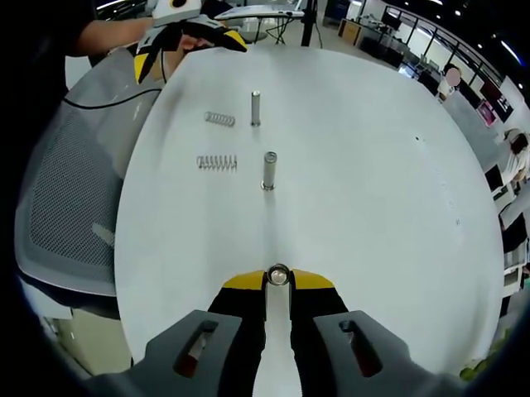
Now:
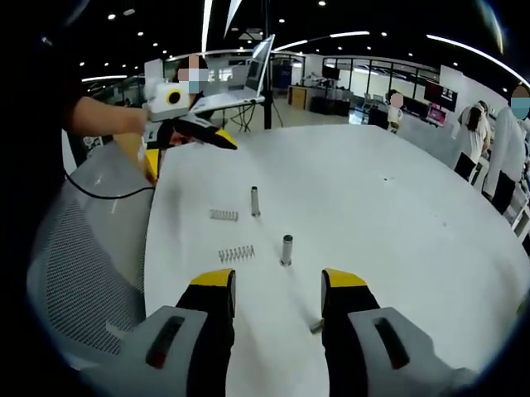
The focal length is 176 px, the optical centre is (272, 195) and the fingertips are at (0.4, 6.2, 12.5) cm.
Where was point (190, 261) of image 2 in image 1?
[169, 165]
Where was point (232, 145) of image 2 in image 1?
[241, 47]
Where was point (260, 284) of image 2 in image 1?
[231, 204]
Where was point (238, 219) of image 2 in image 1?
[233, 125]
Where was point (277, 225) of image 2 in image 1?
[274, 141]
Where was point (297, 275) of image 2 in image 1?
[276, 205]
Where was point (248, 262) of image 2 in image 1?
[227, 175]
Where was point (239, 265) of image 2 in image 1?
[217, 176]
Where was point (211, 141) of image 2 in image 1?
[222, 42]
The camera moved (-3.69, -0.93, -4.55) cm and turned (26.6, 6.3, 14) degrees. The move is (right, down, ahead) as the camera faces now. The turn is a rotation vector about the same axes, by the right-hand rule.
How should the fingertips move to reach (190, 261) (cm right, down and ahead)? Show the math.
In image 1: (169, 165)
Lens distortion: too large to triangulate
Depth ≈ 23.1 cm
Right of the camera ≈ -12.3 cm
Down from the camera ≈ 10.1 cm
Offset = (right, down, depth) − fingertips = (-12.3, 10.1, 23.1) − (0.4, 6.2, 12.5) = (-12.7, 3.9, 10.6) cm
Between the fingers? no
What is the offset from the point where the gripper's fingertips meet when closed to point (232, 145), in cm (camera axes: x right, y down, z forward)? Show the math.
In image 1: (241, 47)
Lens distortion: too large to triangulate
Depth ≈ 29.6 cm
Right of the camera ≈ -7.1 cm
Down from the camera ≈ -8.9 cm
Offset = (right, down, depth) − fingertips = (-7.1, -8.9, 29.6) − (0.4, 6.2, 12.5) = (-7.5, -15.1, 17.1) cm
Between the fingers? no
